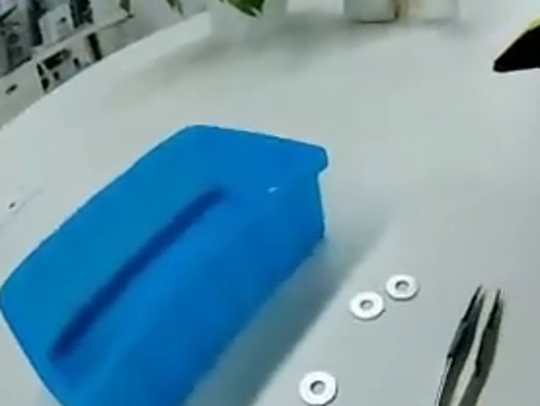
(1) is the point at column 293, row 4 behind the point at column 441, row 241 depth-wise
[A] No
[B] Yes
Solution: B
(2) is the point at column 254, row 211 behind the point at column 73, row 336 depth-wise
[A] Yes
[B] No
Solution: B
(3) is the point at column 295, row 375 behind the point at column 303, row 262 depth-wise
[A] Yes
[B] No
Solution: B
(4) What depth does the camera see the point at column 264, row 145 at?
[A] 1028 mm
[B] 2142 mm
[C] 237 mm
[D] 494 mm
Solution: C
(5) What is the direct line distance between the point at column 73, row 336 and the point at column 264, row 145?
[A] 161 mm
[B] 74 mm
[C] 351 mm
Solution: A
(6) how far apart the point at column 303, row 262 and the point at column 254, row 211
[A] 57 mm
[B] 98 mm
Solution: A
